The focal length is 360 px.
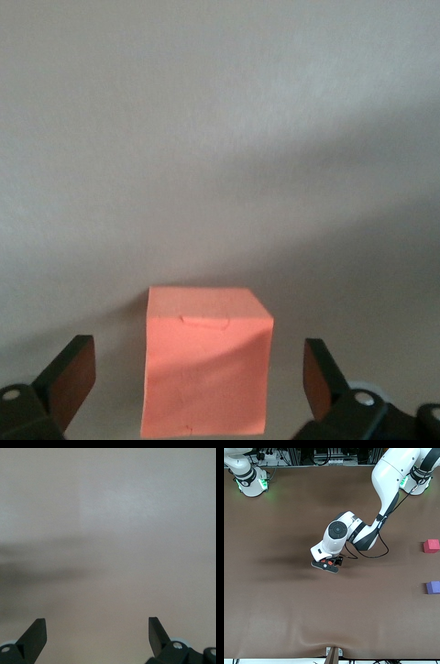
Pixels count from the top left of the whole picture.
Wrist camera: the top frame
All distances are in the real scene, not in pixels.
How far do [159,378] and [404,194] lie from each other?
190 mm

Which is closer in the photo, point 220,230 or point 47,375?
point 47,375

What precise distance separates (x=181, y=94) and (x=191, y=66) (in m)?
0.018

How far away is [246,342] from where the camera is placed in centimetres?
16.3

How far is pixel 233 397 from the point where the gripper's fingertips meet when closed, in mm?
25

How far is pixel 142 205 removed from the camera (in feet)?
0.695

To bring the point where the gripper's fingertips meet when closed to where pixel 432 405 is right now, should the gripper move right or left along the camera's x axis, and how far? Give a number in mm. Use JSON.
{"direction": "right", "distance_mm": 71}

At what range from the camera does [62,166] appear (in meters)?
0.204

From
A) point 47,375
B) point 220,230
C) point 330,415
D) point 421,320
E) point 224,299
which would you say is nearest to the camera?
point 330,415

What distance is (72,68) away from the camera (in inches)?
7.91

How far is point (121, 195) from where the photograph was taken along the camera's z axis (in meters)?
0.210

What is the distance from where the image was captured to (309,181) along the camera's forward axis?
0.226m

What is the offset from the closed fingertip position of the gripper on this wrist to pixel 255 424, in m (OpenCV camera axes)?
(0.027, 0.034, 0.005)

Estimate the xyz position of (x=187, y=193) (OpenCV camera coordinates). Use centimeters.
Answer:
(-2.0, -1.6, 21.5)

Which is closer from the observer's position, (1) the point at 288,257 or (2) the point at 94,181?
(2) the point at 94,181

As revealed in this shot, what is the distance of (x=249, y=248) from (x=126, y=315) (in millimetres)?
86

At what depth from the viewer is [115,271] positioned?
212 mm

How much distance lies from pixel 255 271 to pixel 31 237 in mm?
135

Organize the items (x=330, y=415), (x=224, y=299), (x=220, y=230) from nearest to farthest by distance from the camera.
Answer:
(x=330, y=415), (x=224, y=299), (x=220, y=230)

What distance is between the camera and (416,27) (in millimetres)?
229

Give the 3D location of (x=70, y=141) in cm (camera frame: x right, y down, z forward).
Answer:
(-8.6, -4.5, 20.3)

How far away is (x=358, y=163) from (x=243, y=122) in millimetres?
80

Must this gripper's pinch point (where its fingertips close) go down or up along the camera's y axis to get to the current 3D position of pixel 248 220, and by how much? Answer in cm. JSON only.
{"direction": "up", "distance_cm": 6.4}

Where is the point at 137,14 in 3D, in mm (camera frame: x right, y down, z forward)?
(-48, -118, 204)

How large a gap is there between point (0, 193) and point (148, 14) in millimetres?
132

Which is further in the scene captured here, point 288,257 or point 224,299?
point 288,257

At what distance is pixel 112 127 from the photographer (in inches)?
8.12
